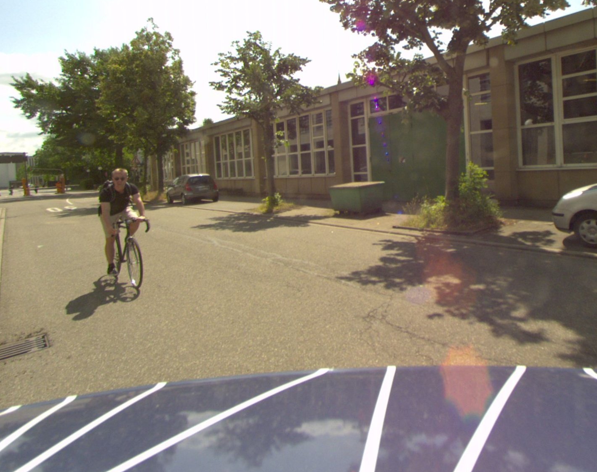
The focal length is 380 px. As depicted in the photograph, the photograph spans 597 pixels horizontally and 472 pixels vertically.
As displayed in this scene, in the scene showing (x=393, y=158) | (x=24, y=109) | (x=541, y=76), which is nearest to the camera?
(x=541, y=76)

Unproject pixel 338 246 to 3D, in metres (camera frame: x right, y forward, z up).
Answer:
(0.91, 8.24, -0.22)

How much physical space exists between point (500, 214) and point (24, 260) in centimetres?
1112

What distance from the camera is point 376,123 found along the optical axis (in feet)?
47.4

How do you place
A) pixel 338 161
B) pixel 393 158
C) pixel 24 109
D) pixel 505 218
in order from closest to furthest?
1. pixel 505 218
2. pixel 393 158
3. pixel 338 161
4. pixel 24 109

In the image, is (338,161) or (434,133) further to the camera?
(338,161)

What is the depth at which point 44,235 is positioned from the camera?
14.6m

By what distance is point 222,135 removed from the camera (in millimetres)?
27883

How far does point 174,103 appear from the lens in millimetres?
26142

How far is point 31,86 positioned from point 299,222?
4861 cm

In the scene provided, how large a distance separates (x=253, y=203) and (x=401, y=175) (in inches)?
348

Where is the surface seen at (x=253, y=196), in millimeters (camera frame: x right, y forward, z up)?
(-2461, 24619, 2461)

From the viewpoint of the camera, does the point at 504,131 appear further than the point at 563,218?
Yes

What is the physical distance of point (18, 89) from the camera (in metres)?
48.0

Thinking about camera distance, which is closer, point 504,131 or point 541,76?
point 504,131

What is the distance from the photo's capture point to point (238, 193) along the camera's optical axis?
86.6 feet

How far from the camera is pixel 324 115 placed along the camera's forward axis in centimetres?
1736

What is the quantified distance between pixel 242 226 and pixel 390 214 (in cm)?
456

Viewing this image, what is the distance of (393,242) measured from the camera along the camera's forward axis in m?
7.99

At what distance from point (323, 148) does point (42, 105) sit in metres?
44.4

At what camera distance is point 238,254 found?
8388mm

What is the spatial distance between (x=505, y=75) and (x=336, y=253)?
22.8ft

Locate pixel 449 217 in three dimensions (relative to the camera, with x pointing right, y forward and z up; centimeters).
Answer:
(334, 798, 36)
